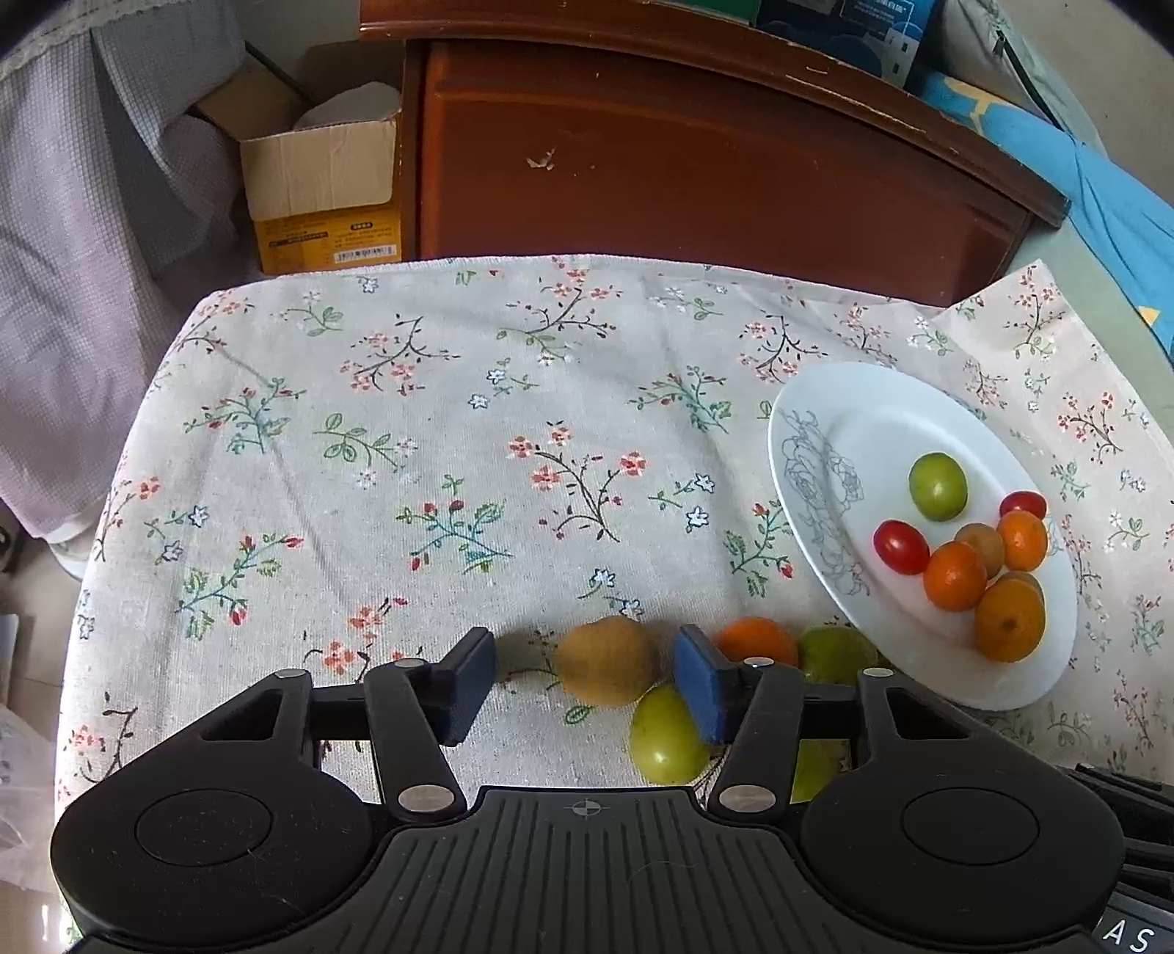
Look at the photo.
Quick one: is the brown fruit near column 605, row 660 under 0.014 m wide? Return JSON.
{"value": false}
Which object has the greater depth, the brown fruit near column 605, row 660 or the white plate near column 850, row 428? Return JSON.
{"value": "white plate"}
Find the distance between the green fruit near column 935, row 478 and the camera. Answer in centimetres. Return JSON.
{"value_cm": 21.8}
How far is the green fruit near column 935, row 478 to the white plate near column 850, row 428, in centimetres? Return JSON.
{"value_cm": 5.4}
